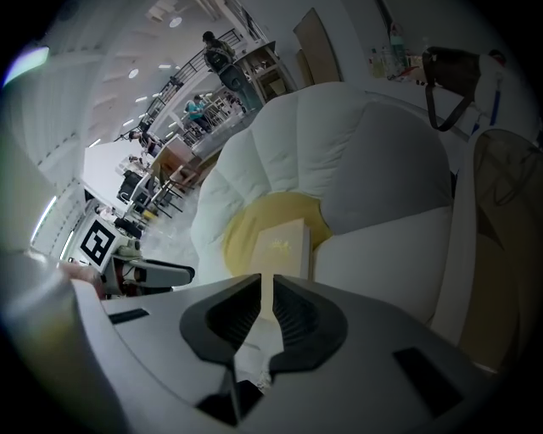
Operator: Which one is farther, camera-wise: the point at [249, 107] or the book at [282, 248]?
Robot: Looks like the point at [249, 107].
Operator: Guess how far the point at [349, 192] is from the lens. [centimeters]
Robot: About 26.2 centimeters from the camera.
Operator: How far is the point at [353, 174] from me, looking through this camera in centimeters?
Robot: Estimated at 25.4 centimeters.
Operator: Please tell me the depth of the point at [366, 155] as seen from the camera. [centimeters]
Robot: Approximately 22.1 centimeters.
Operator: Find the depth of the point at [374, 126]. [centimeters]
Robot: 19.7 centimeters.
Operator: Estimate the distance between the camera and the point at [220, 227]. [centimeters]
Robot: It's 53.5 centimeters away.
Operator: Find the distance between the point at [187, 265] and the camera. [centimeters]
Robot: About 94.3 centimeters from the camera.
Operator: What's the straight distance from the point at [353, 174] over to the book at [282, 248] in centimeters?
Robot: Just about 23.4 centimeters.
